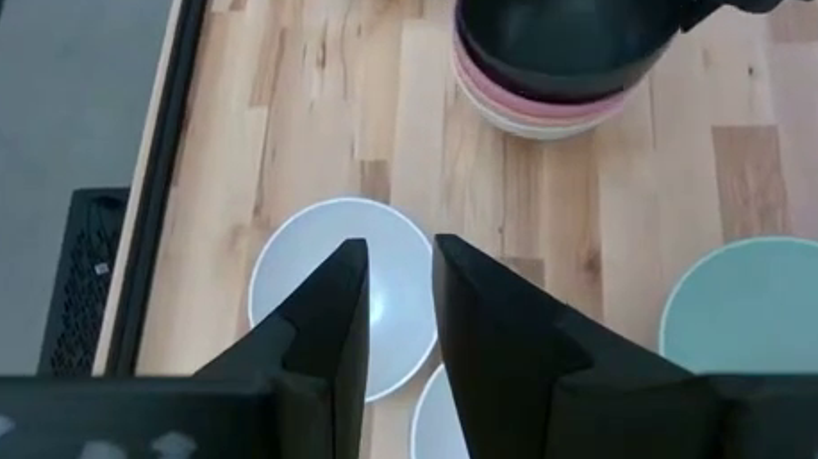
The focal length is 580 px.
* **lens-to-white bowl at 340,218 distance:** 464mm
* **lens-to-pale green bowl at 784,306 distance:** 380mm
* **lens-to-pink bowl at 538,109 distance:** 398mm
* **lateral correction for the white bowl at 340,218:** left
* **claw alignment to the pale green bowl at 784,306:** right by 283mm; down by 165mm
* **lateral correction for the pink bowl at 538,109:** right
